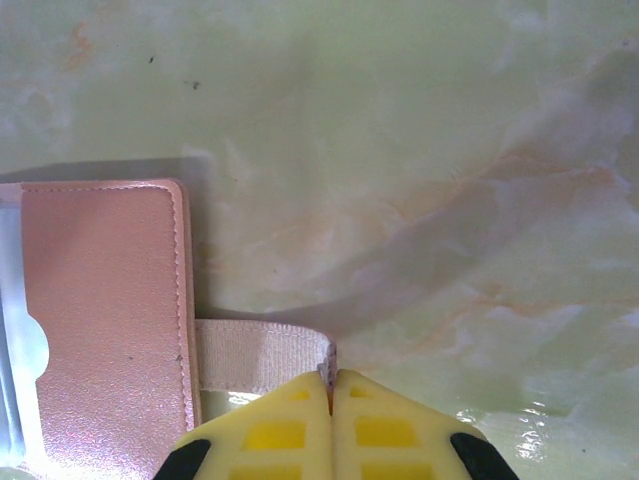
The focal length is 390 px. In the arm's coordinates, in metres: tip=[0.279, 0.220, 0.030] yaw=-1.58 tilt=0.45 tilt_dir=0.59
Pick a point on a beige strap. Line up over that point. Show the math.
Beige strap: pixel (261, 356)
Spot straight below the gripper: (346, 364)
Offset right in the image ≈ -0.025 m
Offset up in the image ≈ 0.001 m
Image right, in the arm's axes = (cos(yaw), sin(yaw)) = (cos(-1.58), sin(-1.58)) = (-0.009, -1.000)
Image up, in the arm's axes = (-sin(yaw), cos(yaw)) = (1.000, -0.009)
Move = offset right · image right + offset up · image up = -0.025 · (-0.009, -1.000) + 0.001 · (1.000, -0.009) = (0.001, 0.025) m
New position = tip + move = (0.279, 0.220) + (0.001, 0.025) = (0.280, 0.245) m
Distance to move = √(0.001² + 0.025²) = 0.025 m
Lined up already (within 0.02 m)? 0.025 ≥ 0.02, so no
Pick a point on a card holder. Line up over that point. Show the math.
Card holder: pixel (101, 320)
Spot straight below the gripper: (346, 364)
Offset right in the image ≈ -0.076 m
Offset up in the image ≈ 0.011 m
Image right, in the arm's axes = (cos(yaw), sin(yaw)) = (cos(-1.58), sin(-1.58)) = (-0.009, -1.000)
Image up, in the arm's axes = (-sin(yaw), cos(yaw)) = (1.000, -0.009)
Move = offset right · image right + offset up · image up = -0.076 · (-0.009, -1.000) + 0.011 · (1.000, -0.009) = (0.012, 0.076) m
New position = tip + move = (0.279, 0.220) + (0.012, 0.076) = (0.291, 0.296) m
Distance to move = √(0.012² + 0.076²) = 0.077 m
Lined up already (within 0.02 m)? 0.077 ≥ 0.02, so no
